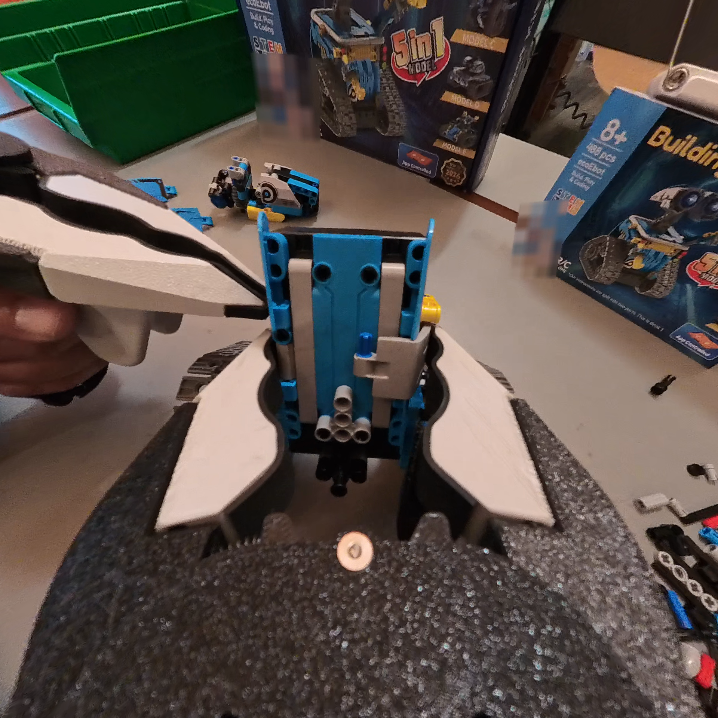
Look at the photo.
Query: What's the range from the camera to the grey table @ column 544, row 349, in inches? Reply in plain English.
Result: The range from the camera to the grey table @ column 544, row 349 is 9.8 in.
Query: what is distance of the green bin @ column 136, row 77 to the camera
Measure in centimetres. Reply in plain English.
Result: Along the camera's viewing axis, the green bin @ column 136, row 77 is 33.2 cm out.
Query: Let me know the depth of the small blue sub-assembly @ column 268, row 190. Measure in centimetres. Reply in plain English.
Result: The depth of the small blue sub-assembly @ column 268, row 190 is 29.7 cm.
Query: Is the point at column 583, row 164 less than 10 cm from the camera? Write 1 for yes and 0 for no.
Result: 0
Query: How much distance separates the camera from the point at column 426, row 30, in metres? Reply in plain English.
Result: The estimated depth of the point at column 426, row 30 from the camera is 0.264 m.
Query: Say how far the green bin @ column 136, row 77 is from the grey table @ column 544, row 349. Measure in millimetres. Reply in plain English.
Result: Measured in 3D, the distance from the green bin @ column 136, row 77 to the grey table @ column 544, row 349 is 507 mm.
